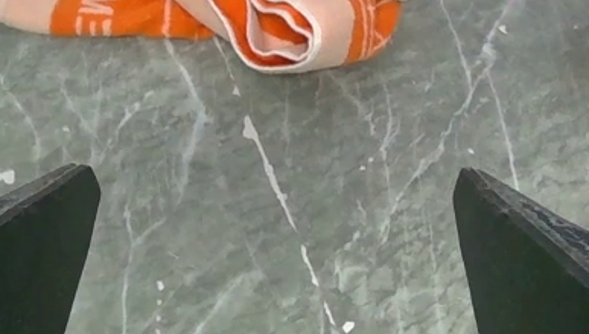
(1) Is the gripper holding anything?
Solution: No, there is nothing between its fingers.
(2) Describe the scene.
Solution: A grey-green, marble-like surface with white veins fills most of the view. A folded orange and pale cloth lies at the top edge. Two dark gripper fingers reach in from the left and right sides.
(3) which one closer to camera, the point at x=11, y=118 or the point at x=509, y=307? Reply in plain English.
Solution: Between the point at x=509, y=307 and the point at x=11, y=118, the nearer to the camera turns out to be the point at x=509, y=307.
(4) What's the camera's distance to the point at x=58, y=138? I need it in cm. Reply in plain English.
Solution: The point at x=58, y=138 sits 48.5 cm from the camera.
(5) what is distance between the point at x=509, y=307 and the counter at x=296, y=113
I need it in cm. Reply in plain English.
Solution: The estimated distance from the counter at x=296, y=113 to the point at x=509, y=307 is 41.8 cm.
